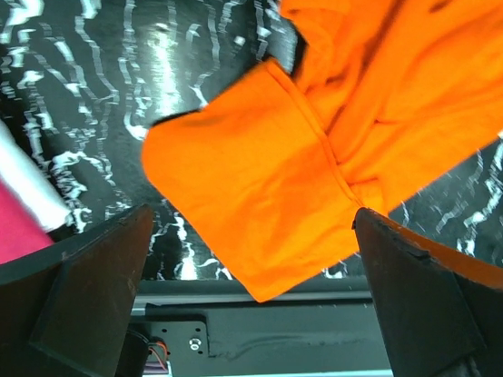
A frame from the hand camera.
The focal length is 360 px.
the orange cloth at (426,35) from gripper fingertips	224mm
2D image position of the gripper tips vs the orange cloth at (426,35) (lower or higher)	lower
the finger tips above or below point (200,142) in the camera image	below
